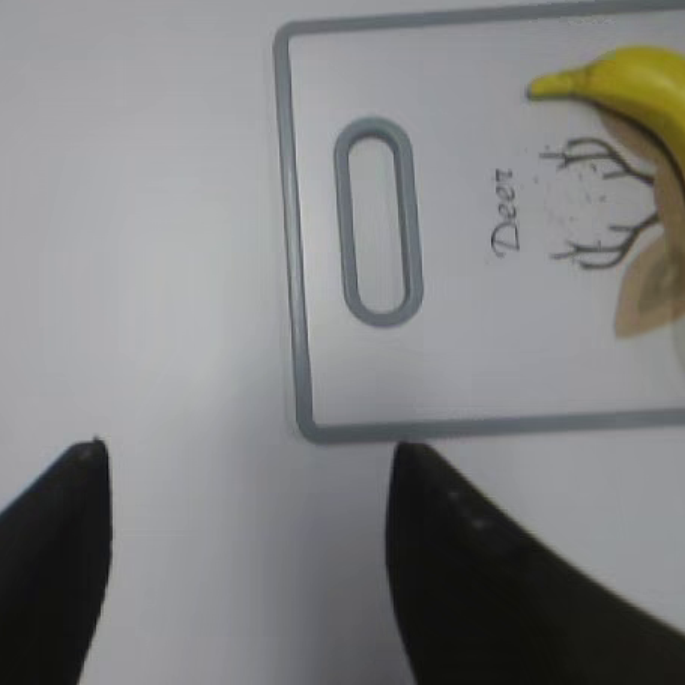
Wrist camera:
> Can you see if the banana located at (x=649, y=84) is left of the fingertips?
no
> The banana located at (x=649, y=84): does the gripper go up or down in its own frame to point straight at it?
Up.
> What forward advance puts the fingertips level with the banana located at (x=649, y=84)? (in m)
Approximately 0.266m.
